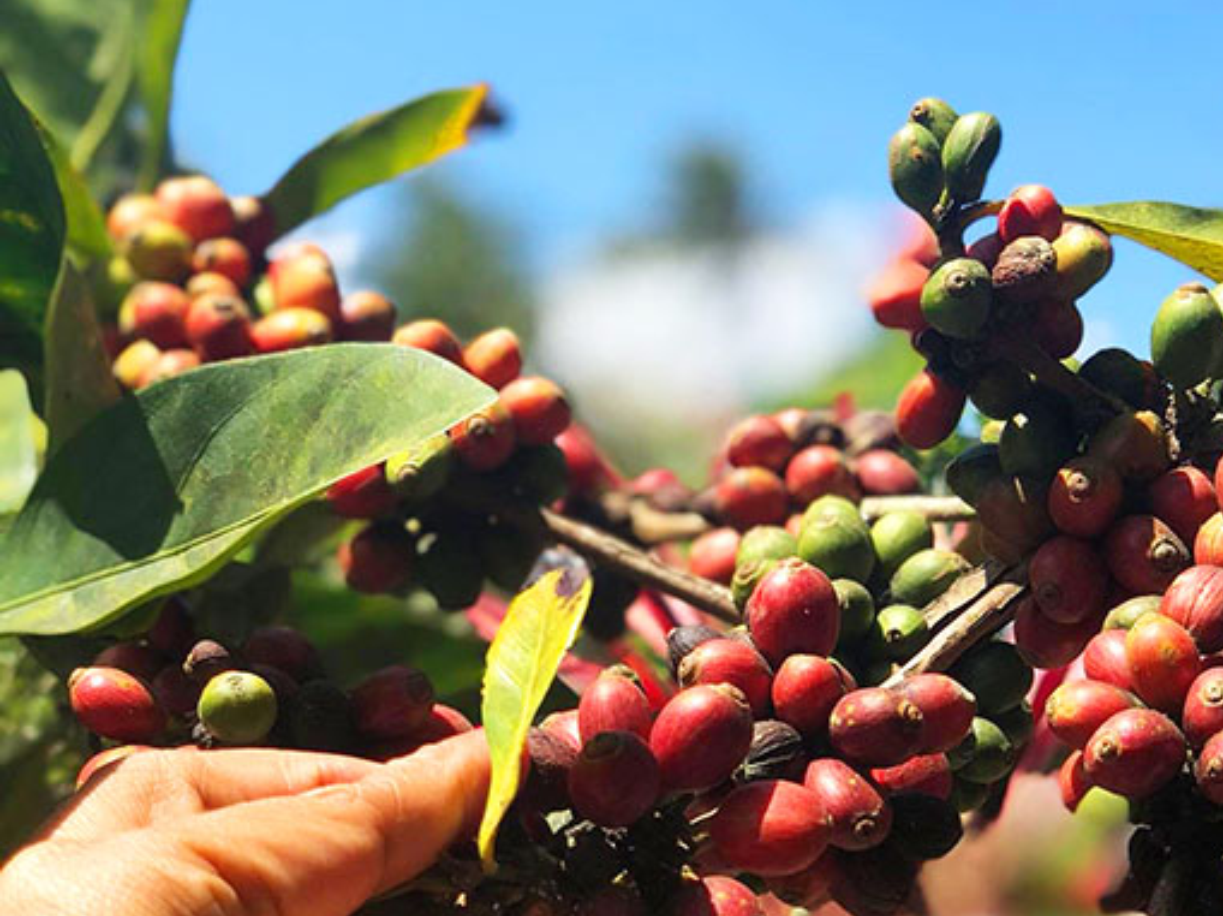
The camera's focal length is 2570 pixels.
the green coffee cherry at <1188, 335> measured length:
1.4 centimeters
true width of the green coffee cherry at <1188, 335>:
1.0 centimeters
